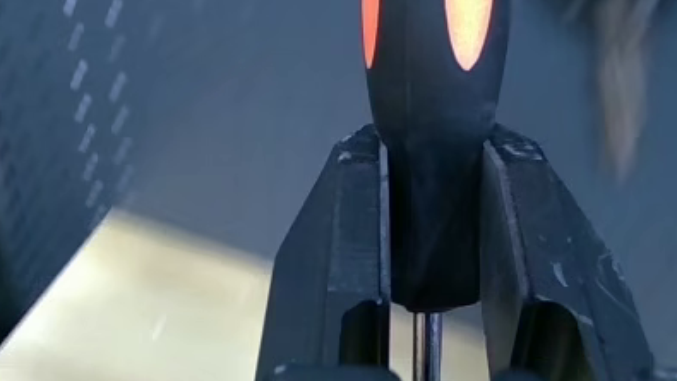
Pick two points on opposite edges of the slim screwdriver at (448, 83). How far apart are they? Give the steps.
Actual size ≈ 2.2 cm
Opposite edges: (369, 83), (499, 83)
Size in the image = 499 − 369 = 130 px
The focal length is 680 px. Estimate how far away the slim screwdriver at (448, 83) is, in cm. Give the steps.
Distance from the camera = focal length × actual size / size in the image = 680 × 2.2 / 130 = 11.5 cm
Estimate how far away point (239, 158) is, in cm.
38.0
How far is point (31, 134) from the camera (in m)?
0.411
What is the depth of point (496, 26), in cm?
11.4
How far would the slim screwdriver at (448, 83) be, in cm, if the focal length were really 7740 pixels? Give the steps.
Distance from the camera = focal length × actual size / size in the image = 7740 × 2.2 / 130 = 131.0 cm
